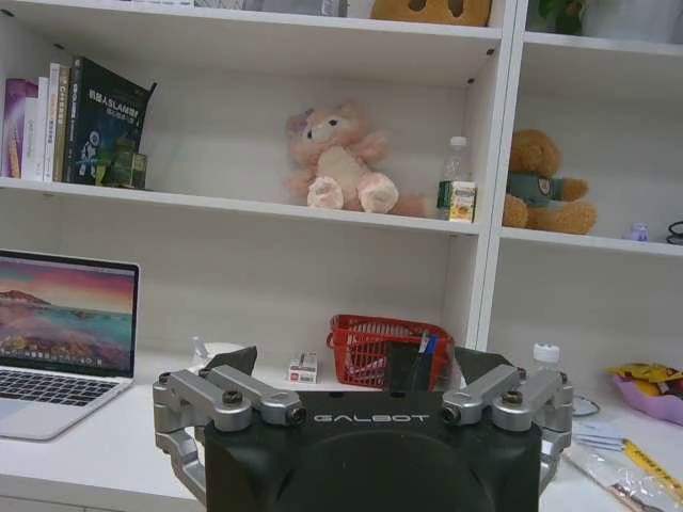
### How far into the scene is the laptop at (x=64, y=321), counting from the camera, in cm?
72.7 centimetres

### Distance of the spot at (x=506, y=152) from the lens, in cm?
74.1 centimetres

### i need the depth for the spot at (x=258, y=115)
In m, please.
0.999 metres

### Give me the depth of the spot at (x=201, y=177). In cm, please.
101.4 centimetres

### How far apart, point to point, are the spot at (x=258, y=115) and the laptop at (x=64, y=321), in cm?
60.4 centimetres

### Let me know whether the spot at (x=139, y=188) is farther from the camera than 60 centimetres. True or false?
true

